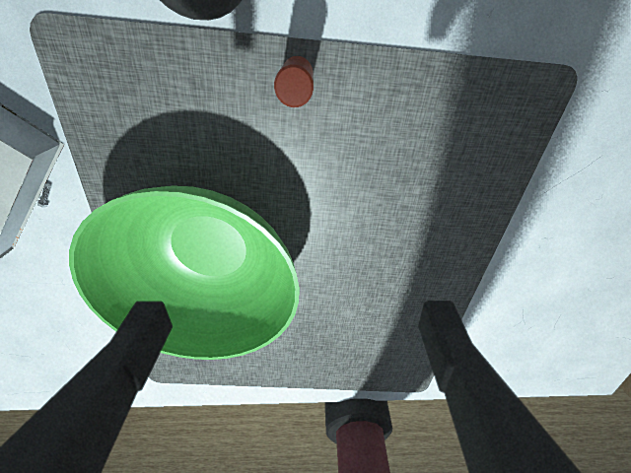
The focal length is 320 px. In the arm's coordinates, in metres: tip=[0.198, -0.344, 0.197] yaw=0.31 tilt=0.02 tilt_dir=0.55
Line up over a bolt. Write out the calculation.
Bolt: at (44, 196)
Where the gripper would land: (302, 168)
Gap right in the image ≈ -0.202 m
Gap up in the image ≈ -0.019 m
Image right, in the arm's axes = (cos(yaw), sin(yaw)) = (cos(0.31), sin(0.31)) = (0.952, 0.305)
Image up, in the arm's axes = (-sin(yaw), cos(yaw)) = (-0.305, 0.952)
Move = gap right * image right + gap up * image up = -0.202 * (0.952, 0.305) + (-0.019) * (-0.305, 0.952) = (-0.187, -0.080) m
New position = tip + move = (0.198, -0.344) + (-0.187, -0.080) = (0.011, -0.424) m
Distance to move = sqrt((-0.187)^2 + (-0.080)^2) = 0.203 m
Already lined up (within 0.02 m)? 0.203 >= 0.02, so no
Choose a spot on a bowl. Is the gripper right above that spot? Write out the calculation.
Bowl: at (187, 269)
Where the gripper would land: (302, 168)
Gap right in the image ≈ -0.106 m
Gap up in the image ≈ -0.093 m
Image right, in the arm's axes = (cos(yaw), sin(yaw)) = (cos(0.31), sin(0.31)) = (0.952, 0.305)
Image up, in the arm's axes = (-sin(yaw), cos(yaw)) = (-0.305, 0.952)
Move = gap right * image right + gap up * image up = -0.106 * (0.952, 0.305) + (-0.093) * (-0.305, 0.952) = (-0.073, -0.121) m
New position = tip + move = (0.198, -0.344) + (-0.073, -0.121) = (0.125, -0.465) m
Distance to move = sqrt((-0.073)^2 + (-0.121)^2) = 0.141 m
Lined up (within 0.02 m)? 0.141 >= 0.02, so no
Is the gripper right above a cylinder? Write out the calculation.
Cylinder: at (295, 82)
Where the gripper would land: (302, 168)
Gap right in the image ≈ 0.000 m
Gap up in the image ≈ 0.067 m
Image right, in the arm's axes = (cos(yaw), sin(yaw)) = (cos(0.31), sin(0.31)) = (0.952, 0.305)
Image up, in the arm's axes = (-sin(yaw), cos(yaw)) = (-0.305, 0.952)
Move = gap right * image right + gap up * image up = 0.000 * (0.952, 0.305) + 0.067 * (-0.305, 0.952) = (-0.020, 0.064) m
New position = tip + move = (0.198, -0.344) + (-0.020, 0.064) = (0.178, -0.280) m
Distance to move = sqrt((-0.020)^2 + 0.064^2) = 0.067 m
Lined up (within 0.02 m)? 0.067 >= 0.02, so no
